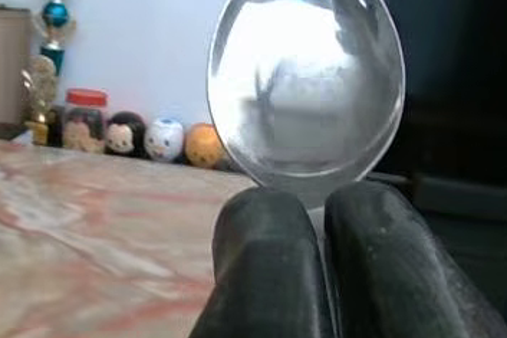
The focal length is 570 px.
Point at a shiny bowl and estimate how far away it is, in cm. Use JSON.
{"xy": [305, 69], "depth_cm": 11.8}
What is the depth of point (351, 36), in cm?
11.9
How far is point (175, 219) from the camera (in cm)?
65.1
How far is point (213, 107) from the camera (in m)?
0.118
